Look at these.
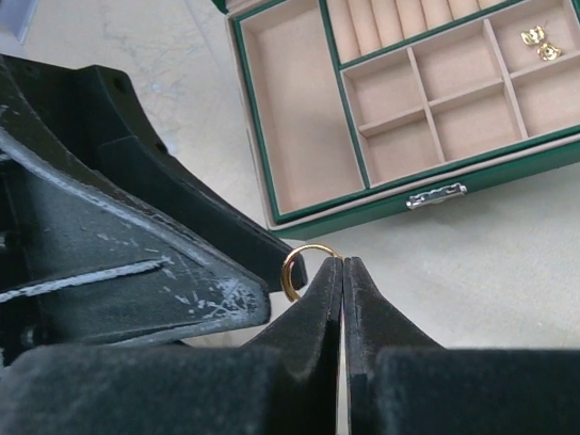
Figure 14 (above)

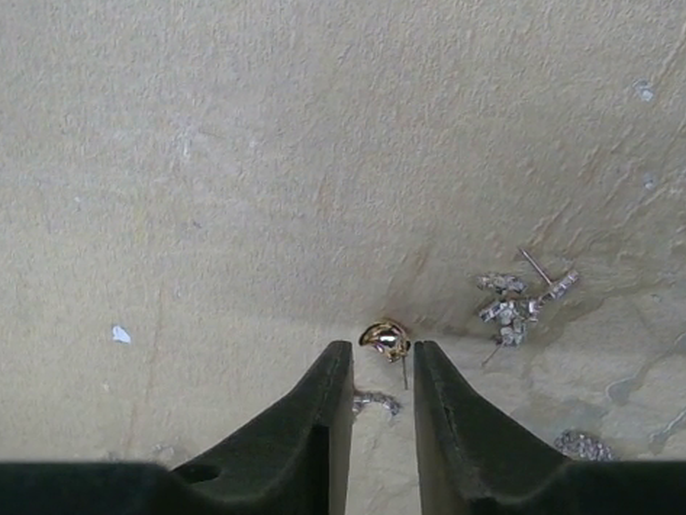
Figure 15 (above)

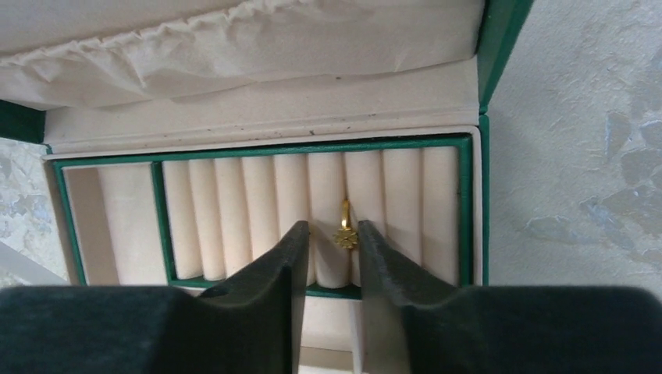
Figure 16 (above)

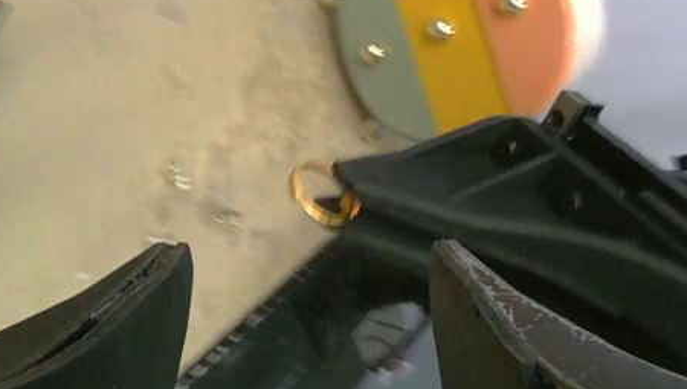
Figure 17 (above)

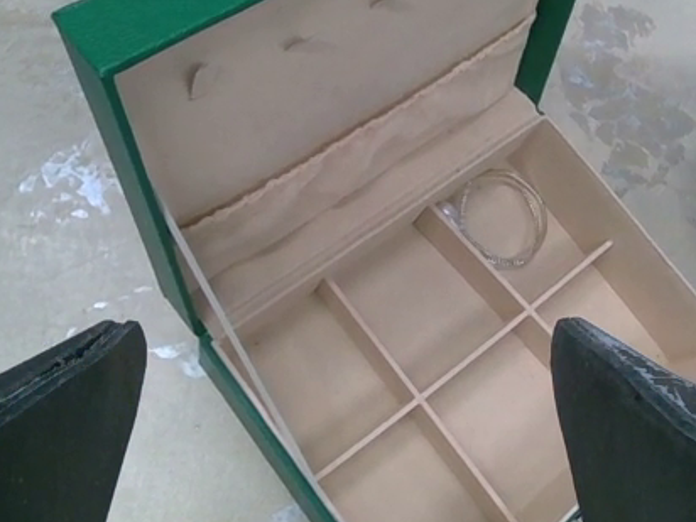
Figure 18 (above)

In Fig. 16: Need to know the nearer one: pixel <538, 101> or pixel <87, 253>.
pixel <538, 101>
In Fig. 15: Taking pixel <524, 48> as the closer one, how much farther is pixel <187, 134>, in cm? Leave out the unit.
2.3
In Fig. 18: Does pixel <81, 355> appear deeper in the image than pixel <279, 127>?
No
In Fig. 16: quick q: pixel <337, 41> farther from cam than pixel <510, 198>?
No
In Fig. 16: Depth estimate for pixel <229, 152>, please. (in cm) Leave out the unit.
15.4
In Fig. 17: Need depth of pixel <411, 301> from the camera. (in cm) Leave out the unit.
63.2
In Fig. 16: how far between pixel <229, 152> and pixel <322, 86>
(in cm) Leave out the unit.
5.4
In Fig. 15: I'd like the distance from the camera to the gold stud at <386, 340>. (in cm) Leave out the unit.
16.0
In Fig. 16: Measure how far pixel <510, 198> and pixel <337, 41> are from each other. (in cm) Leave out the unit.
12.7
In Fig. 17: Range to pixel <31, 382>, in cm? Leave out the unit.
7.3
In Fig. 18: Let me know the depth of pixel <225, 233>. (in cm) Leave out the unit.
31.0
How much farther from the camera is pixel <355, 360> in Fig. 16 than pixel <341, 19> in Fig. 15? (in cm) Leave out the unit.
3.4
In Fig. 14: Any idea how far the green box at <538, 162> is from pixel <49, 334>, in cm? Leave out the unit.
25.7
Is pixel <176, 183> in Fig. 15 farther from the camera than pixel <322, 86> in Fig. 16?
Yes
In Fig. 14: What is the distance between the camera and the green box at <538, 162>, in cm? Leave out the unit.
26.0
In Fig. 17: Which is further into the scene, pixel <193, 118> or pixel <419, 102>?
pixel <419, 102>
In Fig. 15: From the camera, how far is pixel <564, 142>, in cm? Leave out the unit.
13.0
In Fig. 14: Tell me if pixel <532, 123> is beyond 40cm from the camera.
No
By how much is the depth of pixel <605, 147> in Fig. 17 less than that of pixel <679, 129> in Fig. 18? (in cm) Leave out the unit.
26.8
